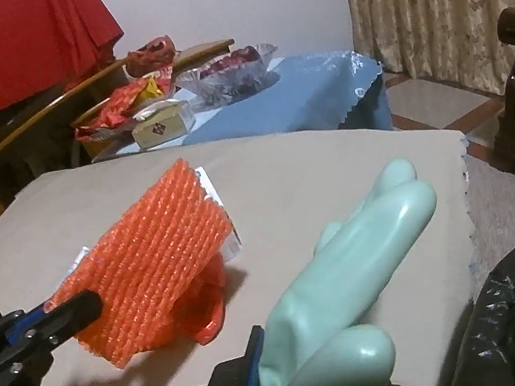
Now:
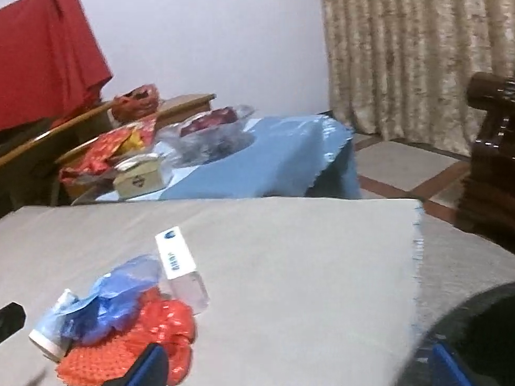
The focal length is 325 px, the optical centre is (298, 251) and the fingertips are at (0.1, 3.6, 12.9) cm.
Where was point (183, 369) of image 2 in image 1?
[215, 323]
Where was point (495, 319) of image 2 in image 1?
out of view
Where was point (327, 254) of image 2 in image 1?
[371, 186]
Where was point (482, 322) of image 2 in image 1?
out of view
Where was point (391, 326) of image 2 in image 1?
[448, 266]
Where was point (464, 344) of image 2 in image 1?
out of view
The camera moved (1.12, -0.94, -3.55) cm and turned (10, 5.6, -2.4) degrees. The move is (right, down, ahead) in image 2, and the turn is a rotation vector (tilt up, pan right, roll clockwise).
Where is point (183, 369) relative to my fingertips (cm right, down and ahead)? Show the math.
Match in image 1: (215, 323)
Lens distortion: too large to triangulate
Depth by eye ≈ 26.3 cm
Right of the camera ≈ -10.3 cm
Down from the camera ≈ 10.5 cm
From the fingertips = (right, down, depth) - fingertips = (-10.3, 10.5, 26.3) - (0.1, 3.6, 12.9) = (-10.4, 6.9, 13.4) cm
Is that point where the fingertips would close? no
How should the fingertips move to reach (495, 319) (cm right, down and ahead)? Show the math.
Match in image 1: out of view, so can't triangulate
Depth by eye ≈ 24.7 cm
Right of the camera ≈ 17.6 cm
Down from the camera ≈ 6.1 cm
From the fingertips = (right, down, depth) - fingertips = (17.6, 6.1, 24.7) - (0.1, 3.6, 12.9) = (17.5, 2.5, 11.8) cm
Is that point where the fingertips would close? no
